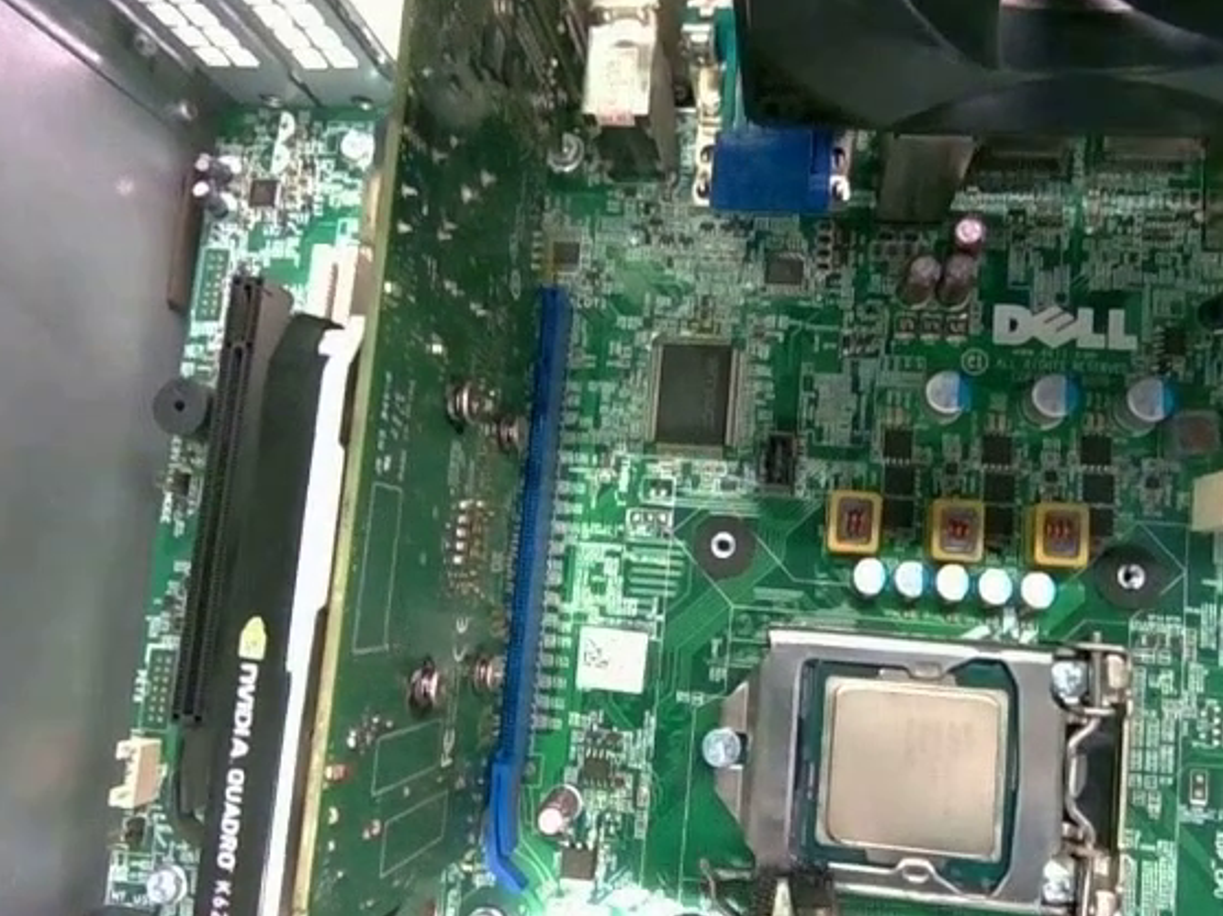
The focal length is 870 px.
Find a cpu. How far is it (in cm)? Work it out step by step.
Location: (914, 769)
Edges: (824, 760), (1004, 775)
Size in the image = √((1004 - 824)² + (775 - 760)²) = 181 px
True size ≈ 3.2 cm
Depth = focal length × true size / size in the image = 870 × 3.2 / 181 = 15.4 cm
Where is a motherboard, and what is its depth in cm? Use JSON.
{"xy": [708, 526], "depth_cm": 16.7}
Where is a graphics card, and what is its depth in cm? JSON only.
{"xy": [255, 701], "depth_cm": 9.9}
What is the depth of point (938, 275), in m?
0.159
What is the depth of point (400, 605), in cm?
11.0
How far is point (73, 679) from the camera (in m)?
0.164
